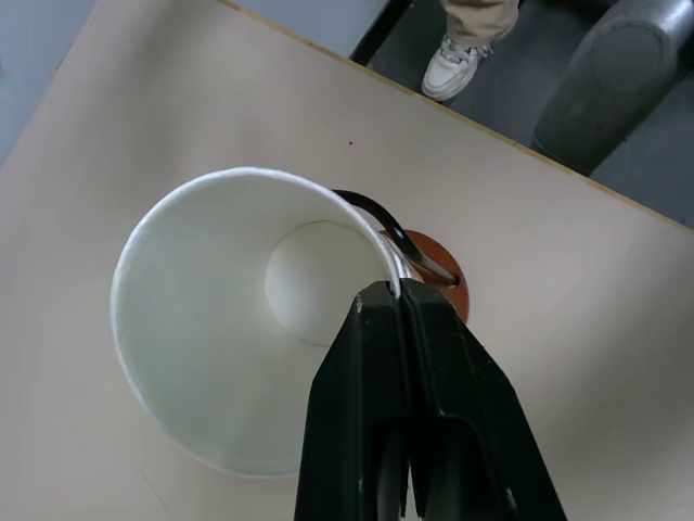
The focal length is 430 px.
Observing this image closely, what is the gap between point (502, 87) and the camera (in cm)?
97.2

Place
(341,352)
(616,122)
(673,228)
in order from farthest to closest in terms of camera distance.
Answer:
(616,122), (673,228), (341,352)

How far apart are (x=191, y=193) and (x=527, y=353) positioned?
0.789ft

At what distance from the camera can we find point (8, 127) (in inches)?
19.17

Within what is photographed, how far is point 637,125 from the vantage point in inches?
15.90

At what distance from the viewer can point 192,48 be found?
0.400 meters

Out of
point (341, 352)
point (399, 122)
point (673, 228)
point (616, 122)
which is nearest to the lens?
point (341, 352)

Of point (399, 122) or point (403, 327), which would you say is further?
point (399, 122)

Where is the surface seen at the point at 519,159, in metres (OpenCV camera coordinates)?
(0.115, -0.070, 0.285)

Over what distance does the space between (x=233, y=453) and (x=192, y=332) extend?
0.125 ft

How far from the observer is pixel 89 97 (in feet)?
1.461

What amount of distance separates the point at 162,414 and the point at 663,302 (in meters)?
0.271

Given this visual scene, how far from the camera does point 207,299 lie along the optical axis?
0.435 feet

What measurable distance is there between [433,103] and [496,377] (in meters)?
0.286

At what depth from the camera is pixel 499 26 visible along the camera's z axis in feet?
2.758

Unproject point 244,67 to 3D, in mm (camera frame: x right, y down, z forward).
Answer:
(-92, -174, 375)

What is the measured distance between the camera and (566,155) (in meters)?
0.459

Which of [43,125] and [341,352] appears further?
[43,125]

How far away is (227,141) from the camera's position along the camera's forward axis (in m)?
0.372

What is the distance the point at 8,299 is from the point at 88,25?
0.312 m

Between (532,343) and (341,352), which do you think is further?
(532,343)

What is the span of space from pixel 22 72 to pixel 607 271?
61.8 cm

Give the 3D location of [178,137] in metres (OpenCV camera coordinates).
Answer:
(-0.158, -0.117, 0.394)
